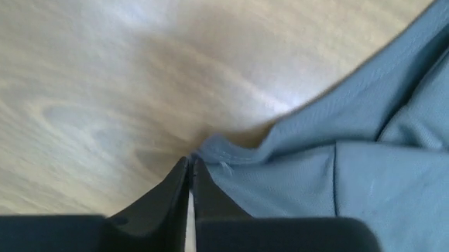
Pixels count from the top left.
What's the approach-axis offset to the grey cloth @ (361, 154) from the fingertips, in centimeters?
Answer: 1.4 cm
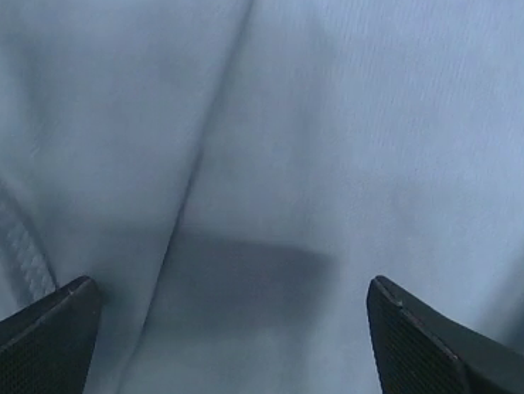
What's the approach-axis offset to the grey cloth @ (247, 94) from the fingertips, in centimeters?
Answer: 3.9 cm
